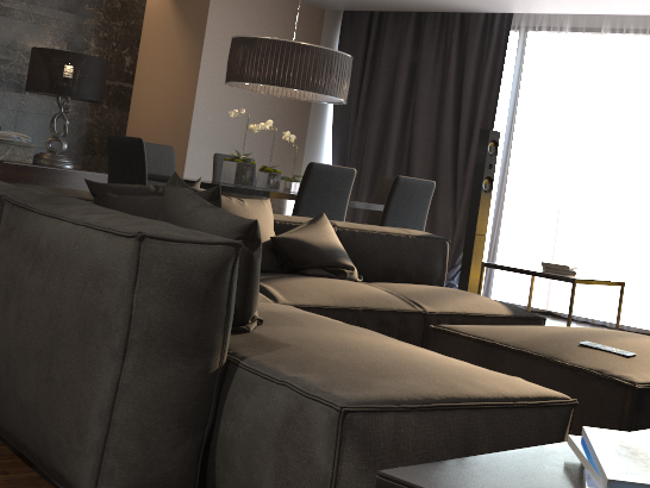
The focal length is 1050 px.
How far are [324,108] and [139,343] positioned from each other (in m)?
7.90

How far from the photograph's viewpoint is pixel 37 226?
3136 mm

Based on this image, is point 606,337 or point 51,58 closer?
point 606,337

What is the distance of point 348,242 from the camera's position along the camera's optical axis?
505 centimetres

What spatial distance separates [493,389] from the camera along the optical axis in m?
2.61

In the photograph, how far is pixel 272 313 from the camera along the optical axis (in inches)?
131

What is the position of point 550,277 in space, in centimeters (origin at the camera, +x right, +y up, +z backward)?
(109, -17, -503)

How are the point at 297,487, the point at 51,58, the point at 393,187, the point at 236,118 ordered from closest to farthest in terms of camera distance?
the point at 297,487
the point at 393,187
the point at 51,58
the point at 236,118

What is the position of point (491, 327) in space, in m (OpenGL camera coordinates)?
(0.61, -0.31, -3.85)

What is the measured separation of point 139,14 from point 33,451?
24.6ft

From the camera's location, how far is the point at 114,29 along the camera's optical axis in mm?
9750

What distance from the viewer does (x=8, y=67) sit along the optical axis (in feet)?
30.2

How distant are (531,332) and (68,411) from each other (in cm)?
168

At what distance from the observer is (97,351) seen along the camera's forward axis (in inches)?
104

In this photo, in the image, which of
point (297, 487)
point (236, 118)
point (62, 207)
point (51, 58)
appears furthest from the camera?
point (236, 118)

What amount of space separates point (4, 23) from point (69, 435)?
7112mm

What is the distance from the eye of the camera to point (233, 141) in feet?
31.5

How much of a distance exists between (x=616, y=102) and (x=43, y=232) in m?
6.24

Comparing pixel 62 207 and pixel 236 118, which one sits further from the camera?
pixel 236 118

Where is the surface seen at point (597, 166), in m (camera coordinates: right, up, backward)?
(2.25, 0.64, -8.51)

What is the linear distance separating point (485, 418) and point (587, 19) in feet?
22.3

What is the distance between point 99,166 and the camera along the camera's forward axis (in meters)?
9.85

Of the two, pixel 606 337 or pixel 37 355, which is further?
pixel 606 337
